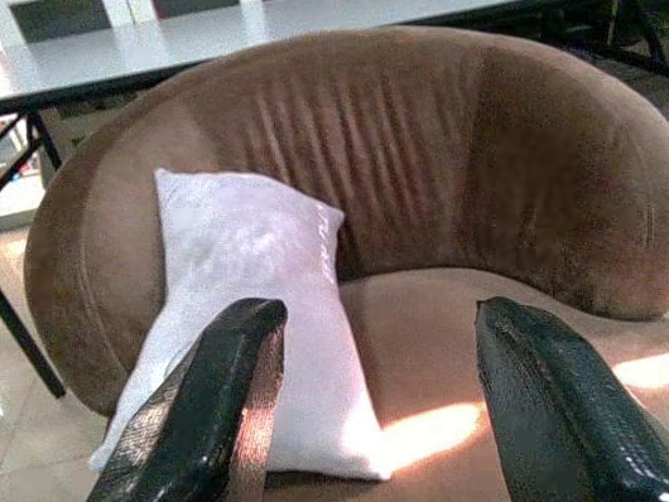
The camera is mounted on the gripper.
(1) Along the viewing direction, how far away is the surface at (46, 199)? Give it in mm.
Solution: 669mm.
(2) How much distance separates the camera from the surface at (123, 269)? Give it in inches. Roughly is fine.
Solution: 25in.
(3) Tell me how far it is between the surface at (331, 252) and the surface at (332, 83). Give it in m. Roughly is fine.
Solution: 0.29m.
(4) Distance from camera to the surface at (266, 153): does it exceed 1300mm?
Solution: No.
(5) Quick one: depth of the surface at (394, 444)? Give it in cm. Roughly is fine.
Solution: 56cm.
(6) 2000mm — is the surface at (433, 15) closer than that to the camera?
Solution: Yes.
